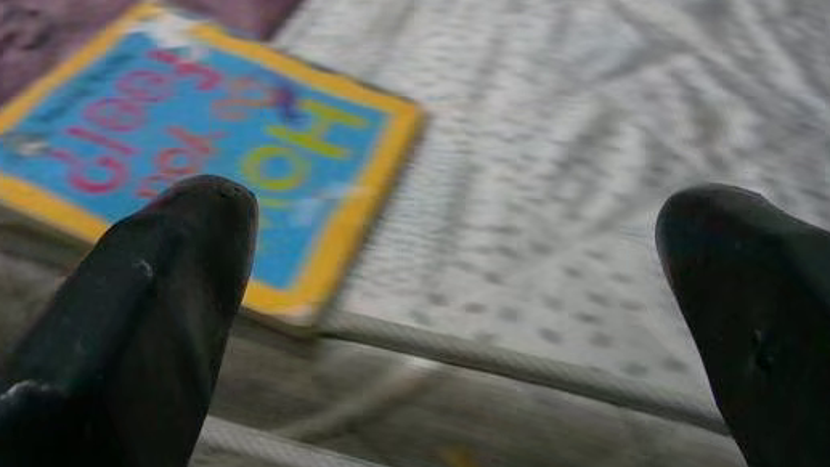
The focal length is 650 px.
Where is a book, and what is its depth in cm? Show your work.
Position in the image: (166, 100)
Endpoints: (32, 83), (370, 223)
Span in the image = √((370 - 32)² + (223 - 83)²) = 366 px
Real span ≈ 18.8 cm
Distance from the camera = focal length × real span / span in the image = 650 × 18.8 / 366 = 33.4 cm
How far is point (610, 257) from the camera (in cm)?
31.2
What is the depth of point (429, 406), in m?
0.27
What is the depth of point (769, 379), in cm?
7.2
